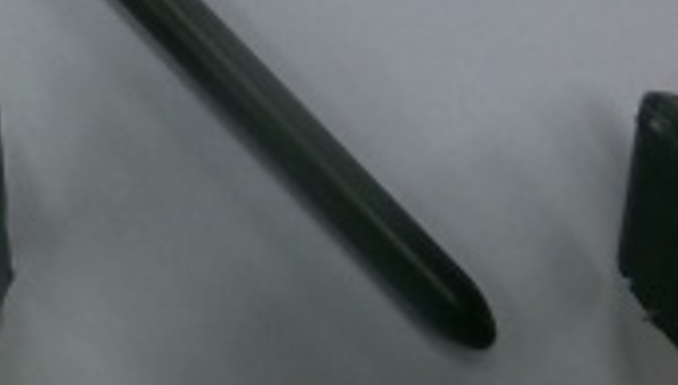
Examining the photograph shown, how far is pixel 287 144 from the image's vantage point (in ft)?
0.333

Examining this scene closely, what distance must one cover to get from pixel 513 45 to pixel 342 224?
31 mm

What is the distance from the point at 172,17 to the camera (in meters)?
0.101

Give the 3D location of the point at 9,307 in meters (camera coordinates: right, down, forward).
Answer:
(-0.041, 0.014, 0.104)

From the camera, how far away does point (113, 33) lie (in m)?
0.105

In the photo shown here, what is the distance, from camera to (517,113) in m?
0.110

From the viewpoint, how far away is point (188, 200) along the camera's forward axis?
106 millimetres

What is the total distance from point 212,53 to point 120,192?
0.021m

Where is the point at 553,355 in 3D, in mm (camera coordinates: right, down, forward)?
(25, 19, 110)

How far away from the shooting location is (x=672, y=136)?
0.281 ft

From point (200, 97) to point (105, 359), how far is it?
0.034m

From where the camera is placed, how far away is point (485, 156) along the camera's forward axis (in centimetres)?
10.9

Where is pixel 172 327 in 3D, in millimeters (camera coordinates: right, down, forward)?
(-21, 16, 106)

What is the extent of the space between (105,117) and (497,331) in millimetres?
54

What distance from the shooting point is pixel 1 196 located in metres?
0.100

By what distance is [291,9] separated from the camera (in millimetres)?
107

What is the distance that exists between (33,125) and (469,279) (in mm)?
56
